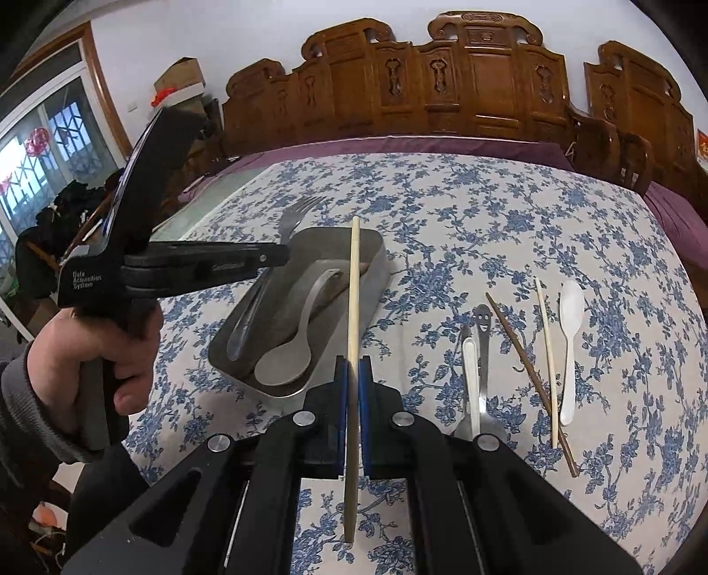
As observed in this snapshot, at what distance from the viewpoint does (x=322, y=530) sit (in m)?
0.154

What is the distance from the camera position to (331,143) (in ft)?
4.021

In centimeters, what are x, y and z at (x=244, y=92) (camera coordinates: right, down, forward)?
(-71.6, -138.0, 132.7)

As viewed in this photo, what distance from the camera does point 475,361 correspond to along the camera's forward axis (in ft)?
0.739

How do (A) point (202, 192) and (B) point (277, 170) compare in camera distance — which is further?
(A) point (202, 192)

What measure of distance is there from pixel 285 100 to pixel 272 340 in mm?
1595

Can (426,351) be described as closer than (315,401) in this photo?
No

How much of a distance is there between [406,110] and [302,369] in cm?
127.2

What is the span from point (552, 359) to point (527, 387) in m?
0.037

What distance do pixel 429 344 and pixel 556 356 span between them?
0.131m

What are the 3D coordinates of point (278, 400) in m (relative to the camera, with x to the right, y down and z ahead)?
(-0.059, 0.082, 0.202)

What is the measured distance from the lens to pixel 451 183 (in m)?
0.456

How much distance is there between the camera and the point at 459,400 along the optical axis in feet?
0.678

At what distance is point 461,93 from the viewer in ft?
2.870

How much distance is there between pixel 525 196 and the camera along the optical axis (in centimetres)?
38.6

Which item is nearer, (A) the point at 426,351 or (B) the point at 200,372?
(A) the point at 426,351

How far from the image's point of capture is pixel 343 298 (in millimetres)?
314
